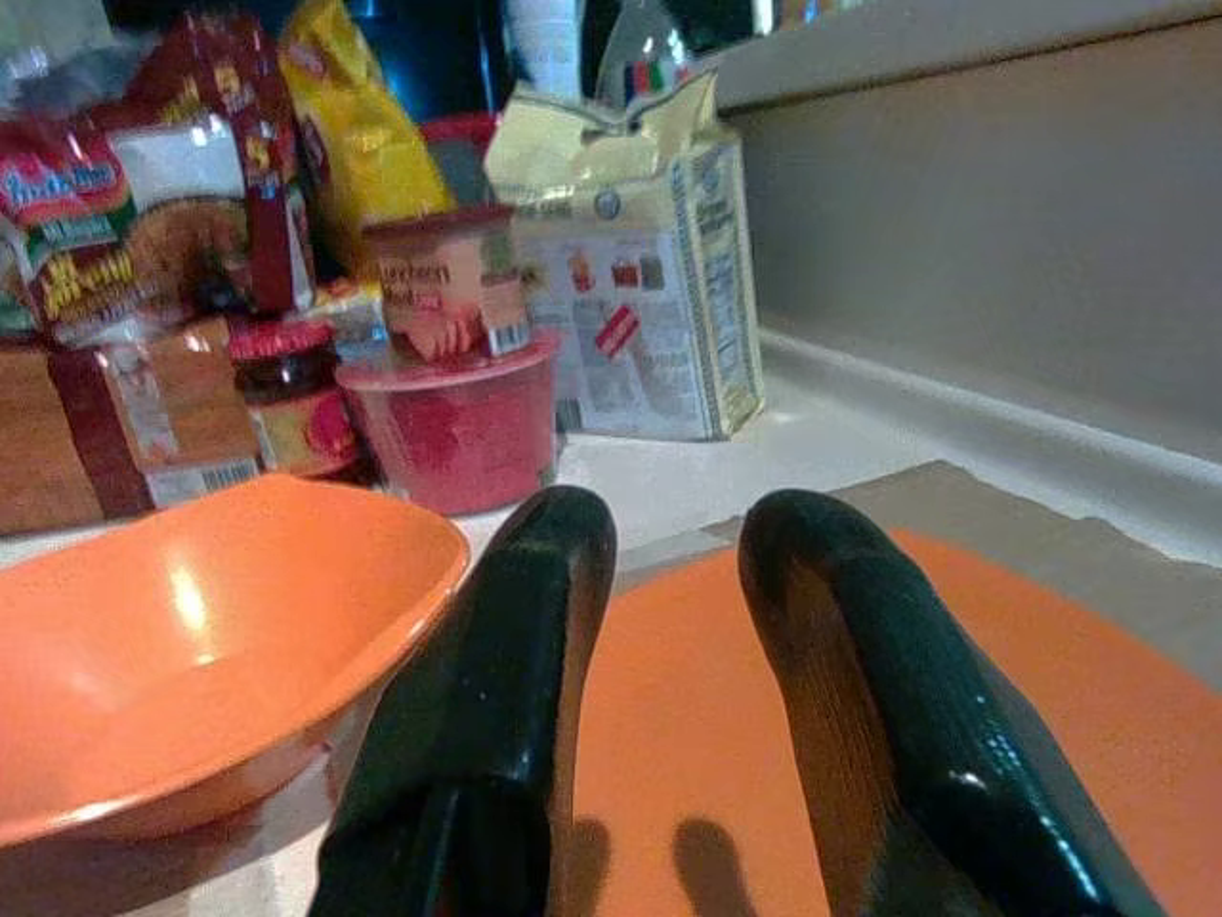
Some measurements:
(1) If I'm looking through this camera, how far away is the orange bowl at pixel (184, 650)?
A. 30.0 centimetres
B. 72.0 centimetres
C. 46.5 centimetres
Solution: A
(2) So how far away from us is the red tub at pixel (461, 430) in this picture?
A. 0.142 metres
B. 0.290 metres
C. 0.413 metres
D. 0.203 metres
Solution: C
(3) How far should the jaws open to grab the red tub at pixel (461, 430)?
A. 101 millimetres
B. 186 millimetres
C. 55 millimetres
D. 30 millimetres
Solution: A
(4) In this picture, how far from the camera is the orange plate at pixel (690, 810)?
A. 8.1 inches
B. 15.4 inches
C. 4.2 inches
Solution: A
